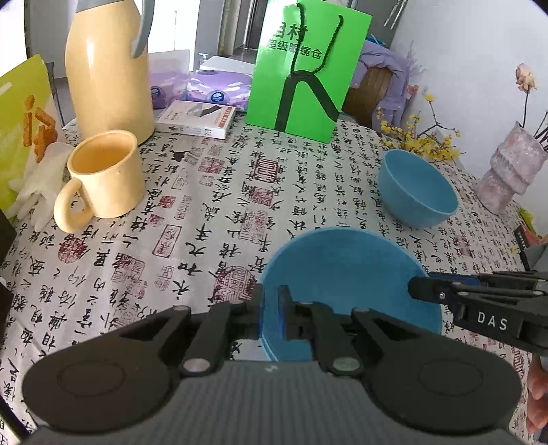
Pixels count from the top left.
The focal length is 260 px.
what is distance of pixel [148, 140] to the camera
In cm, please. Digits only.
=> 39.4
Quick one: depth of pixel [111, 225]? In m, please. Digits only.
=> 0.276
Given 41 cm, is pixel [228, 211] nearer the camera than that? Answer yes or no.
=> Yes
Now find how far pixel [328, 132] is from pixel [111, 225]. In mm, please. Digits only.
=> 407
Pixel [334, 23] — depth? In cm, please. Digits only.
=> 30.9
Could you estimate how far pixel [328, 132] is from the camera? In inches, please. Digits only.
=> 18.3
